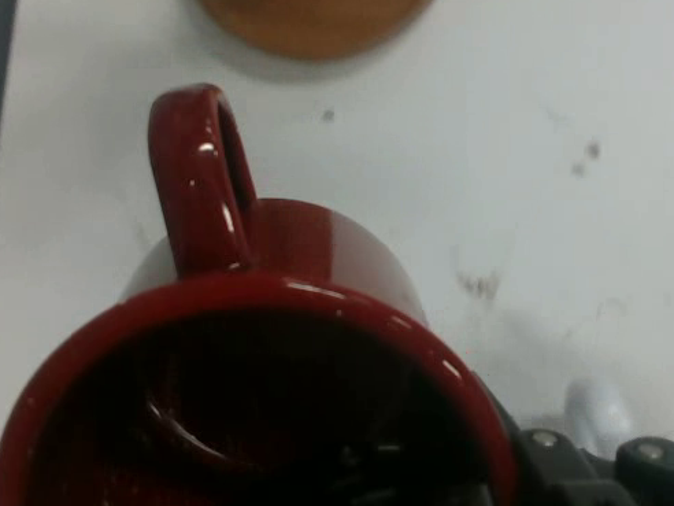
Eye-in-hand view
The point at (641, 246) has a depth from the camera of 15.6 inches.
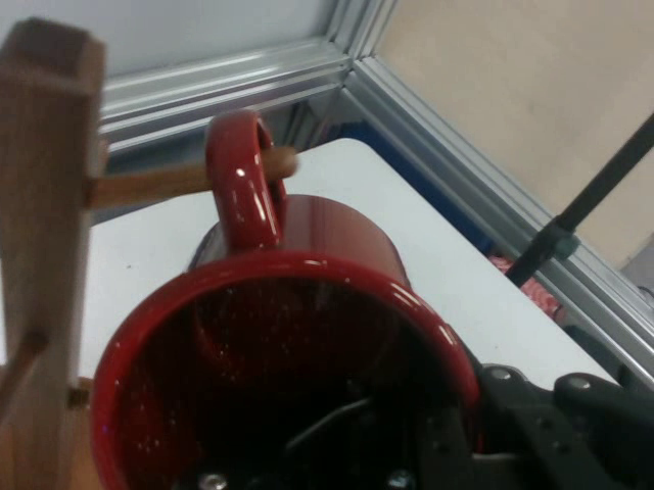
The point at (497, 316) has a depth from the camera of 24.0 inches.
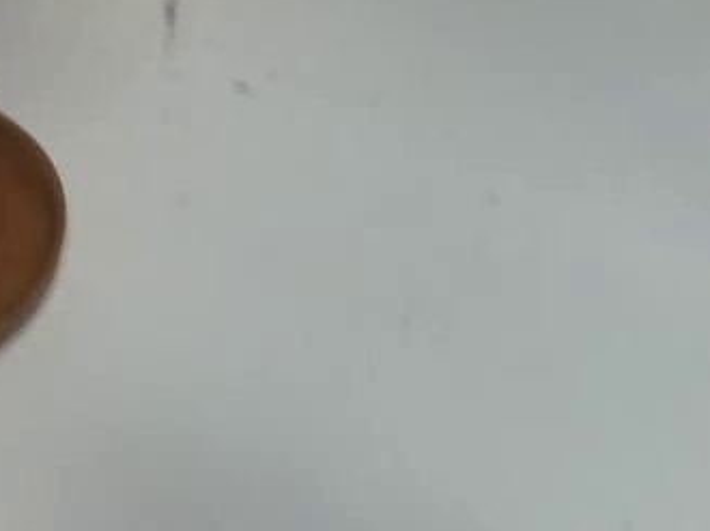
The point at (366, 484) has a depth from the camera of 19.8 inches.
